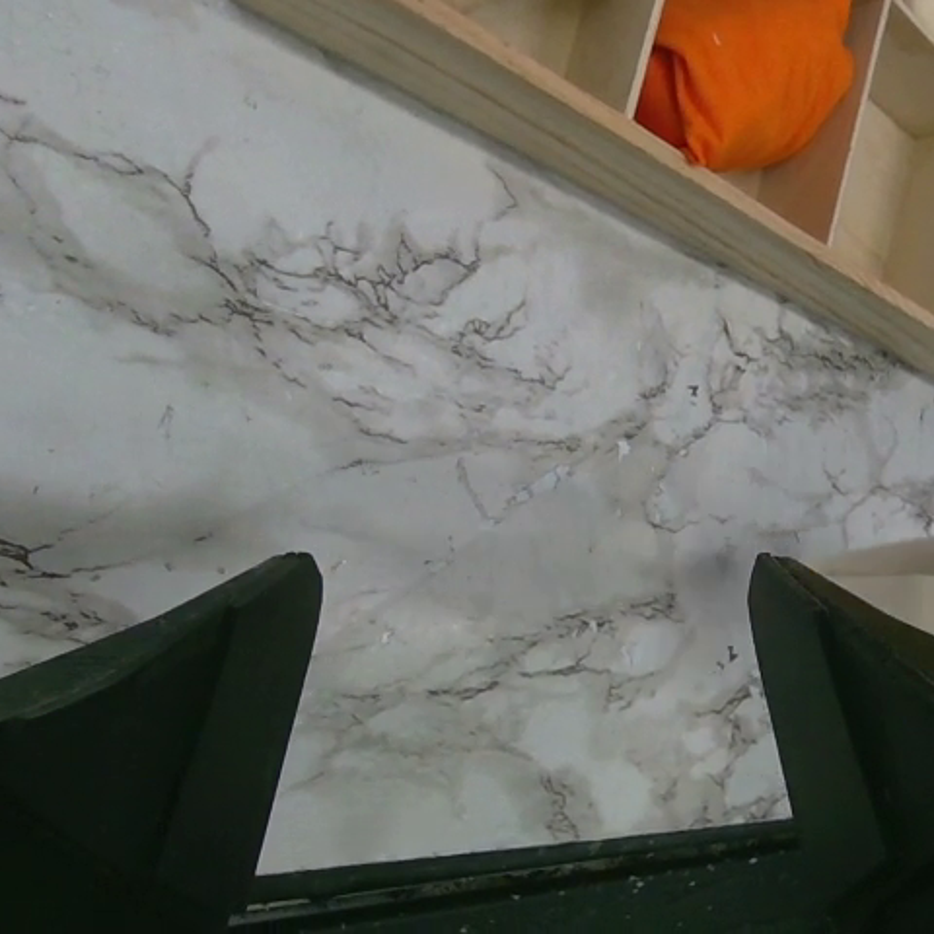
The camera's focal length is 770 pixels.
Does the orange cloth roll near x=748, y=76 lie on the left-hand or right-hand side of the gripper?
That's right.
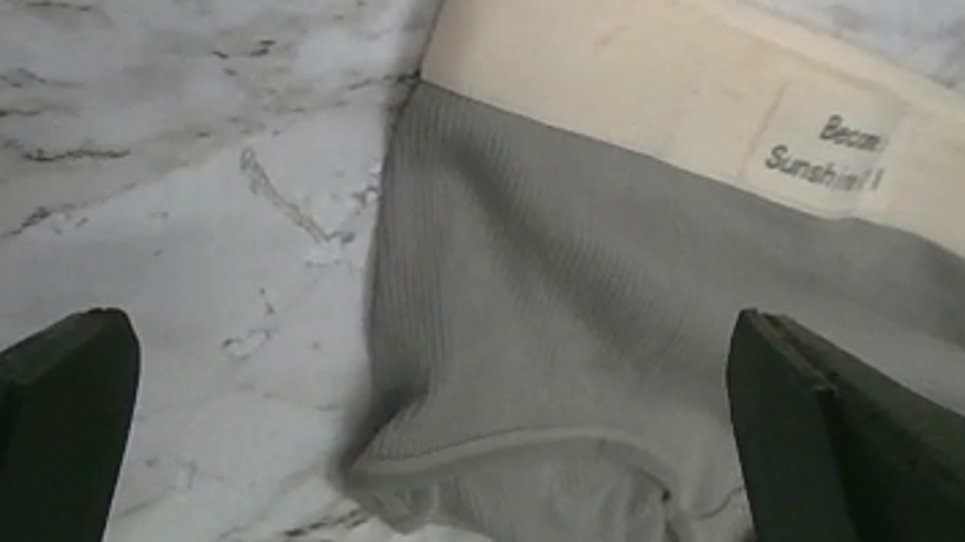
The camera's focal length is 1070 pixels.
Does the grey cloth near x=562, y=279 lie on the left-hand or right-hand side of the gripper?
That's right.
